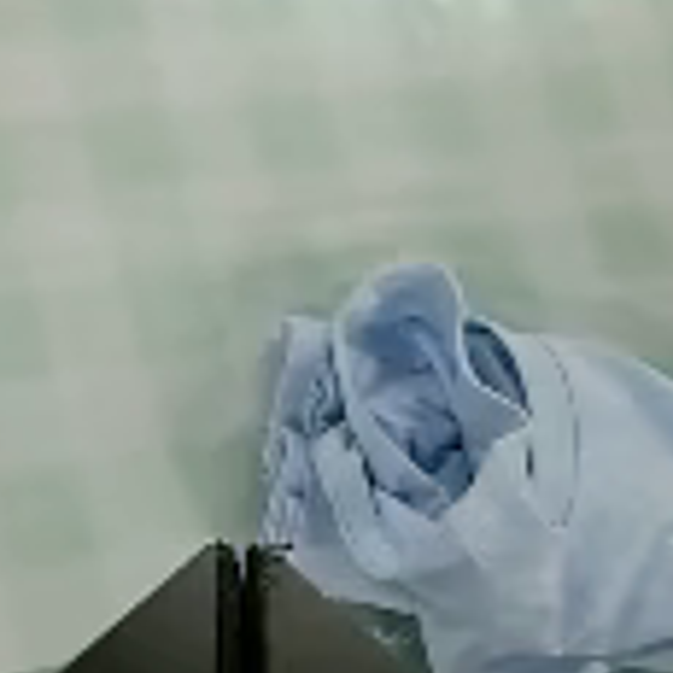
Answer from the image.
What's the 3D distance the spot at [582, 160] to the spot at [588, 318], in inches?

About 3.3in, straight-line.

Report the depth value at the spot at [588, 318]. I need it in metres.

Roughly 0.659m from the viewpoint.

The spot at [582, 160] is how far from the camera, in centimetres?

That's 69.1cm.

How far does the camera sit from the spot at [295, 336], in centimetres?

Maybe 60.2cm.

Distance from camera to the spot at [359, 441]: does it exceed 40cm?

Yes

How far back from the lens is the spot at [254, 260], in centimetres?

Roughly 61.6cm.

